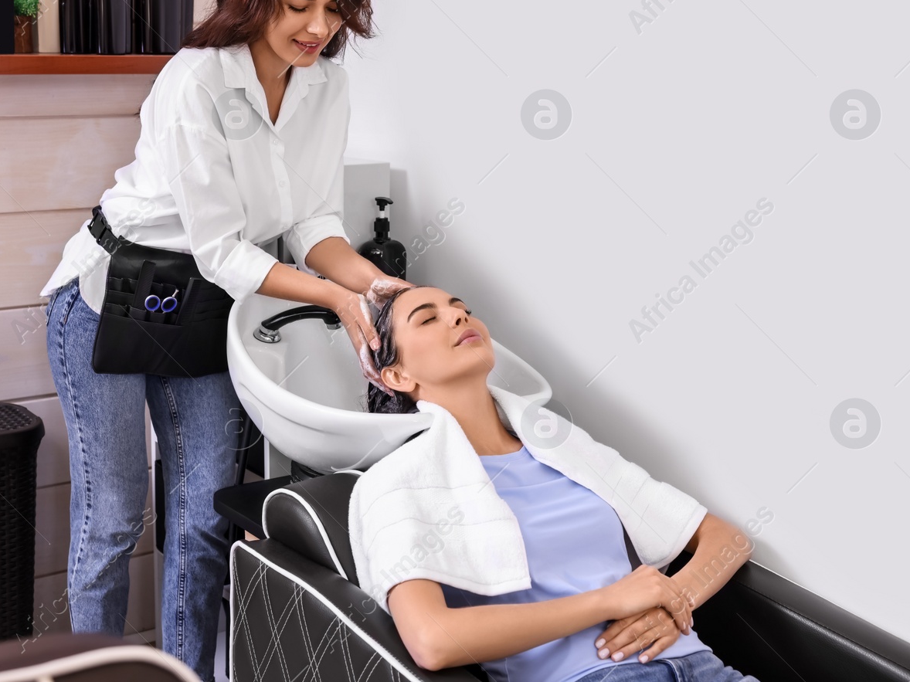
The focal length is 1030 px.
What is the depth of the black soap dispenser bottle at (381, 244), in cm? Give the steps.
Edges: (386, 196), (386, 274)
Physical size ≈ 16.9 cm
Size in the image = 274 − 196 = 78 px
Depth = focal length × physical size ÷ size in the image = 1030 × 16.9 ÷ 78 = 223.2 cm
